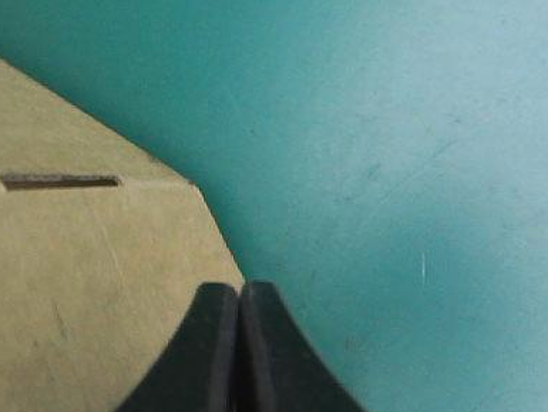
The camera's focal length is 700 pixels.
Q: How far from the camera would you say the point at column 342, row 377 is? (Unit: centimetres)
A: About 27.0 cm.
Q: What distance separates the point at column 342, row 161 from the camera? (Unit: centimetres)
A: About 26.9 cm.
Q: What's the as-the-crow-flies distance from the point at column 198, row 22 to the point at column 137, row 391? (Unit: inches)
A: About 8.6 in.
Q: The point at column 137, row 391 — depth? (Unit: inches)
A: About 3.4 in.
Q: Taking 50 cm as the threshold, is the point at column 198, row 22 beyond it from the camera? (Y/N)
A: N.
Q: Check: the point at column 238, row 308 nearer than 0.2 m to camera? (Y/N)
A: Y.
